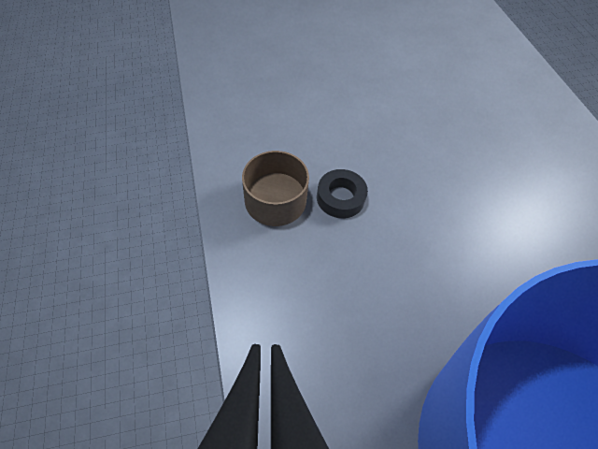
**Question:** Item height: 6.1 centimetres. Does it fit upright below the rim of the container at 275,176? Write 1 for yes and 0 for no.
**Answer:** 0

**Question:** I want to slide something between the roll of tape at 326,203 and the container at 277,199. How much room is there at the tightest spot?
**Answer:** around 1.2 centimetres

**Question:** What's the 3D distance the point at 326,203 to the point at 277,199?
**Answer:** around 5.9 centimetres

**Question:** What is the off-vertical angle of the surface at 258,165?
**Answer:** around 0 degrees

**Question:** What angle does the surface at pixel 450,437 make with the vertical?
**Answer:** around 5 degrees

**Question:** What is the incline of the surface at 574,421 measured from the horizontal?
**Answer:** around 0 degrees

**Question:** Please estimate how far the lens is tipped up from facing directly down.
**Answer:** around 31 degrees

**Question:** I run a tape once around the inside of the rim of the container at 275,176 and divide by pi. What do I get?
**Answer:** around 7.0 centimetres

